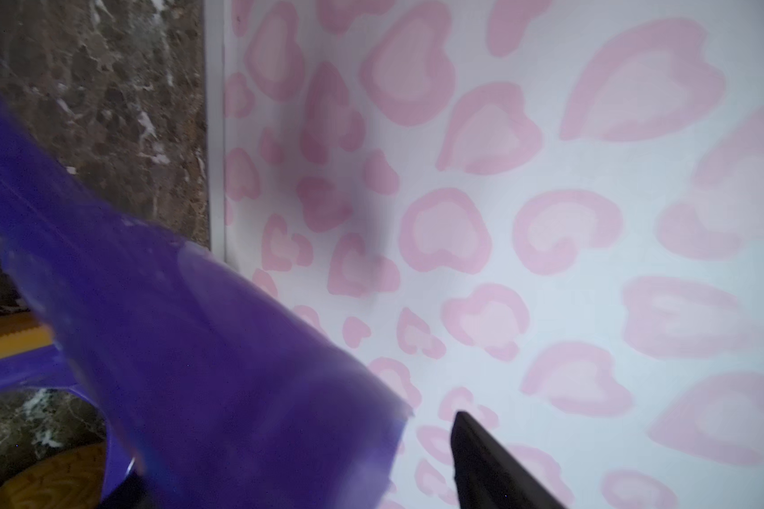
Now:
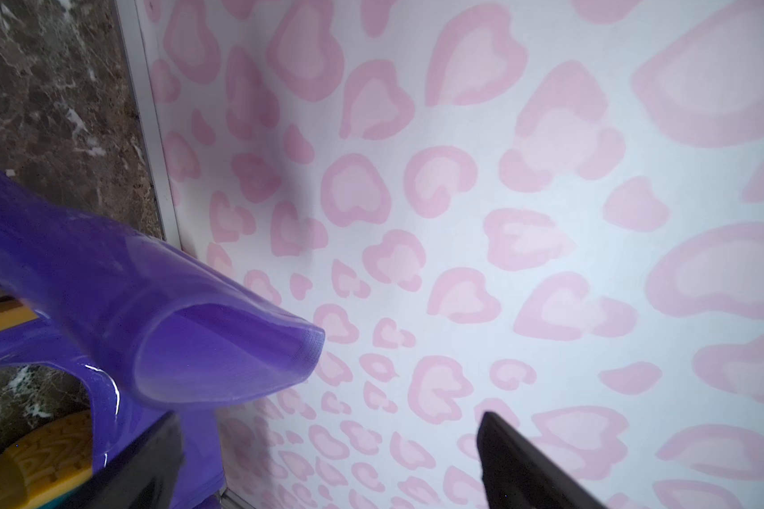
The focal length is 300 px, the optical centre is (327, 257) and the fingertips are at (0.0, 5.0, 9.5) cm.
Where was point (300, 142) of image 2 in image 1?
[384, 170]
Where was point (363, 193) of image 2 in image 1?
[455, 235]
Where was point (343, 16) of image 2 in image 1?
[462, 32]
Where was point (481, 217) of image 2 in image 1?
[620, 283]
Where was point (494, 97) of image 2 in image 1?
[663, 135]
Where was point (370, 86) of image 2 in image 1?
[485, 113]
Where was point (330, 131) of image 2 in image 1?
[423, 160]
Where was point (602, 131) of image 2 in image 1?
out of view
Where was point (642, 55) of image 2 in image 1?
out of view
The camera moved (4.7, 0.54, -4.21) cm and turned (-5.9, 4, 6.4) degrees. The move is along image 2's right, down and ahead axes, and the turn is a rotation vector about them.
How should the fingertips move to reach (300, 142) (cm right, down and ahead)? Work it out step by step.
Match in image 1: (384, 170)
Lens distortion: small
Without the rotation = (384, 170) rotated by (5.9, -4, -6.4) degrees = (352, 132)
Shift in x = 352 - 300 = 52 px
Pixels from centre = 352 - 327 = 25 px
Depth = (focal length * move right - pixels from centre * move ahead) / shift = (300 * 4.7 - 25 * (-4.21)) / 52 = (1410 - (-105.25)) / 52 = 1515.25 / 52 = 29.1 cm
Right of the camera ~ -2.6 cm
Down from the camera ~ -10.5 cm
From the fingertips = (right, down, depth) - fingertips = (-2.6, -10.5, 29.1) - (0.0, 5.0, 9.5) = (-2.6, -15.5, 19.6) cm
If I closed now, would that point be between the fingertips? no
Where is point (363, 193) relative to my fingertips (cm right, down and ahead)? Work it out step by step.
Match in image 1: (455, 235)
Lens distortion: small
Without the rotation = (455, 235) rotated by (5.9, -4, -6.4) degrees = (428, 192)
Shift in x = 428 - 363 = 65 px
Pixels from centre = 428 - 327 = 101 px
Depth = (focal length * move right - pixels from centre * move ahead) / shift = (300 * 4.7 - 101 * (-4.21)) / 65 = (1410 - (-425.21)) / 65 = 1835.21 / 65 = 28.2 cm
Right of the camera ~ 3.4 cm
Down from the camera ~ -5.7 cm
From the fingertips = (right, down, depth) - fingertips = (3.4, -5.7, 28.2) - (0.0, 5.0, 9.5) = (3.4, -10.7, 18.7) cm
If I closed now, would that point be between the fingertips? no
